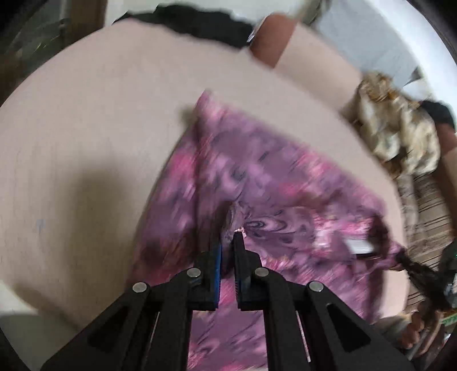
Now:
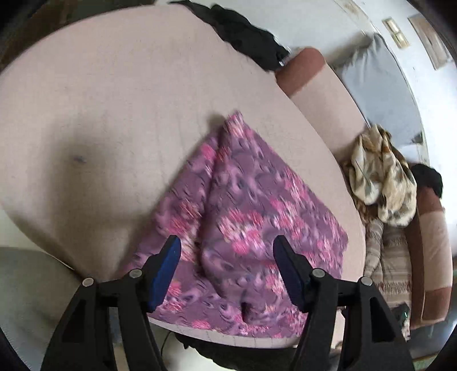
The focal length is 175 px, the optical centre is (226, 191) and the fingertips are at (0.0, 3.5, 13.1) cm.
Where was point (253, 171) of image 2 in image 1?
[253, 154]
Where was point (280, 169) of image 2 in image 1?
[286, 143]
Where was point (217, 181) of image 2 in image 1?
[202, 183]
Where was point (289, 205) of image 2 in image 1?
[309, 183]
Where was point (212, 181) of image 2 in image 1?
[197, 186]
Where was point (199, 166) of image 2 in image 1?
[177, 174]
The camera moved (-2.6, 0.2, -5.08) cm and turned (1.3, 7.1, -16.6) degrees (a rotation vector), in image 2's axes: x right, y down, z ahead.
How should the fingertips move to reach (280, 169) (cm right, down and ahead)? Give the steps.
In image 1: (286, 143)
Lens distortion: too large to triangulate
Depth by eye ≈ 25.8 cm
Right of the camera ≈ 8.3 cm
Down from the camera ≈ -3.3 cm
From the fingertips = (right, down, depth) - fingertips = (8.3, -3.3, 25.8) - (0.0, 3.5, 13.1) = (8.3, -6.8, 12.7) cm
Between the fingers? no
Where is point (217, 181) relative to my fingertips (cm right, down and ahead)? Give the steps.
In image 1: (202, 183)
Lens distortion: small
With the camera's turn undone = (202, 183) rotated by (-1.3, -7.1, 16.6) degrees = (183, 177)
Disparity in x = 183 - 217 = -34 px
Pixels from centre = 183 - 226 = -43 px
Depth = (focal length · move right - pixels from centre · move ahead) / disparity = (175 · (-2.6) - (-43) · (-5.08)) / (-34) = (-455 - 218.44) / (-34) = -673.44 / (-34) = 19.8 cm
Right of the camera = (x - centre x) · depth / focal length = (217 - 226) · 19.8 / 175 = -1.0 cm
Down from the camera = (y - centre y) · depth / focal length = (181 - 191) · 19.8 / 175 = -1.1 cm
From the fingertips = (right, down, depth) - fingertips = (-1.0, -1.1, 19.8) - (0.0, 3.5, 13.1) = (-1.0, -4.6, 6.7) cm
Between the fingers? no
